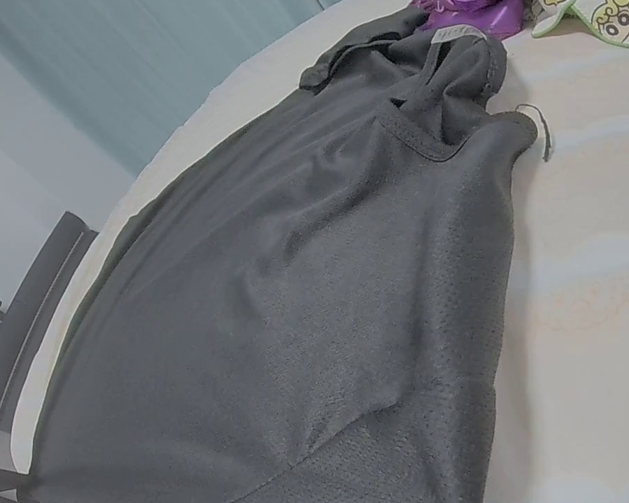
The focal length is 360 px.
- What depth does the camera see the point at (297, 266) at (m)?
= 0.20
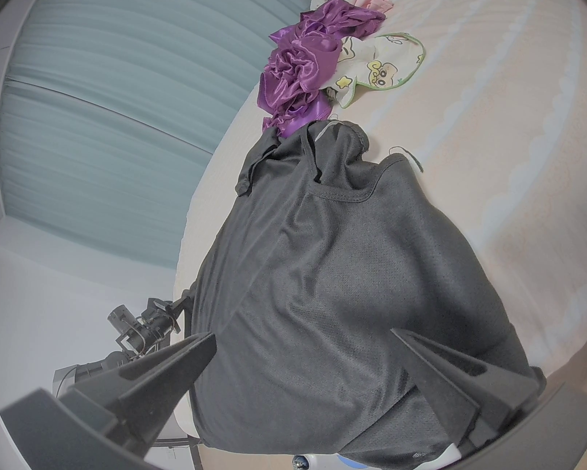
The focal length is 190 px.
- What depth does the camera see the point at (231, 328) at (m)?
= 0.26
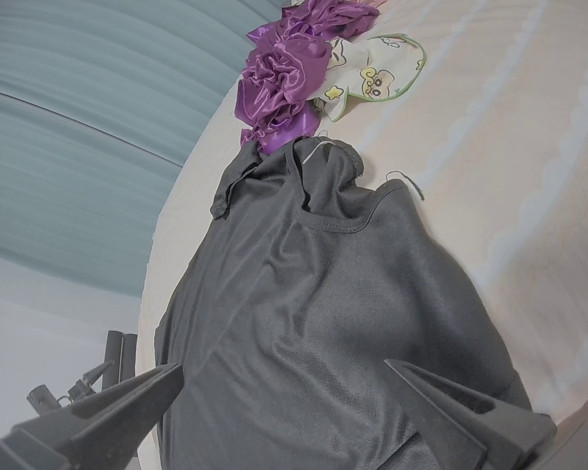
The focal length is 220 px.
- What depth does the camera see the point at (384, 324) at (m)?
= 0.12
